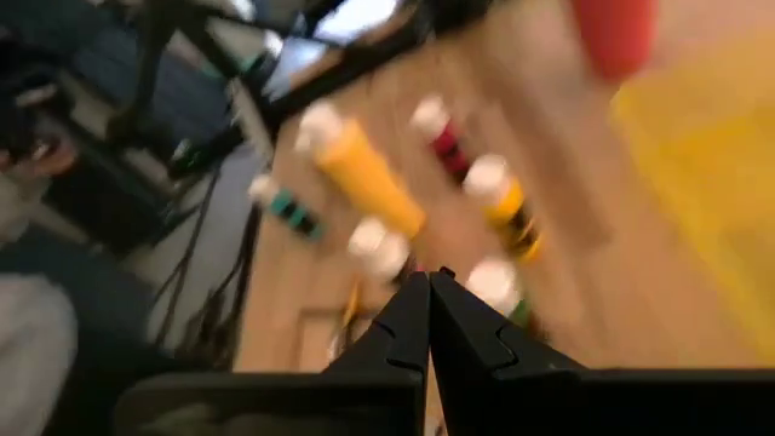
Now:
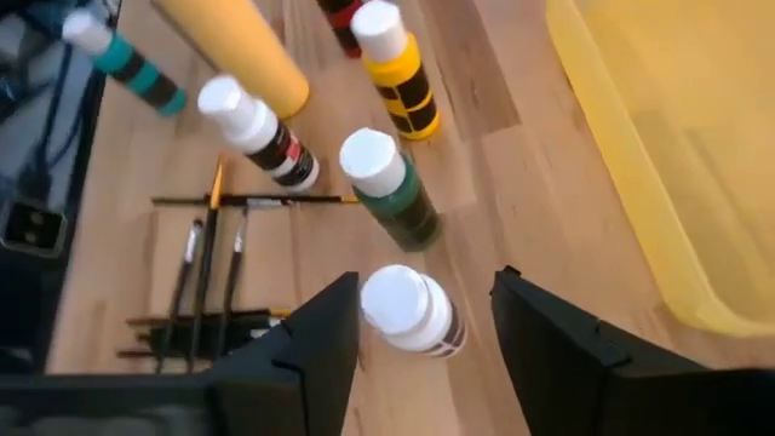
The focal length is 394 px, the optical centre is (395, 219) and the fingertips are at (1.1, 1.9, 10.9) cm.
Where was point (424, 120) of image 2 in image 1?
[528, 245]
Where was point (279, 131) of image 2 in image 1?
[409, 257]
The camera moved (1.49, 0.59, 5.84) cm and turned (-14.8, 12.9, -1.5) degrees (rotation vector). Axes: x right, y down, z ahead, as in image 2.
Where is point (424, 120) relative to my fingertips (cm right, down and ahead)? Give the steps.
Match in image 1: (528, 245)
Lens distortion: small
With the camera's turn undone = (528, 245) rotated by (14.8, -12.9, 1.5) degrees = (436, 145)
Disparity in y = 145 − 120 = 25 px
Pixels from centre = 145 − 219 = -74 px
Depth = (focal length × move down − pixels from centre × move ahead) ÷ disparity = (394 × 0.59 − (-74) × 5.84) ÷ 25 = (232.46 − (-432.16)) ÷ 25 = 664.62 ÷ 25 = 26.6 cm
Right of the camera = (x − centre x) × depth ÷ focal length = (424 − 395) × 26.6 ÷ 394 = 2.0 cm
Down from the camera = (y − centre y) × depth ÷ focal length = (120 − 219) × 26.6 ÷ 394 = -6.7 cm
From the fingertips = (right, down, depth) − fingertips = (2.0, -6.7, 26.6) − (1.1, 1.9, 10.9) = (0.9, -8.6, 15.7) cm
If I closed now, would that point be between the fingertips? no
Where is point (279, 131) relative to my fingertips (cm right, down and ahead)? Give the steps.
Match in image 1: (409, 257)
Lens distortion: small
With the camera's turn undone = (409, 257) rotated by (14.8, -12.9, 1.5) degrees = (319, 153)
Disparity in x = 319 − 279 = 40 px
Pixels from centre = 319 − 395 = -76 px
Depth = (focal length × move right − pixels from centre × move ahead) ÷ disparity = (394 × 1.49 − (-76) × 5.84) ÷ 40 = (587.06 − (-443.84)) ÷ 40 = 1030.9 ÷ 40 = 25.8 cm
Right of the camera = (x − centre x) × depth ÷ focal length = (279 − 395) × 25.8 ÷ 394 = -7.6 cm
Down from the camera = (y − centre y) × depth ÷ focal length = (131 − 219) × 25.8 ÷ 394 = -5.8 cm
From the fingertips = (right, down, depth) − fingertips = (-7.6, -5.8, 25.8) − (1.1, 1.9, 10.9) = (-8.7, -7.7, 14.9) cm
If I closed now, would that point be between the fingertips? no
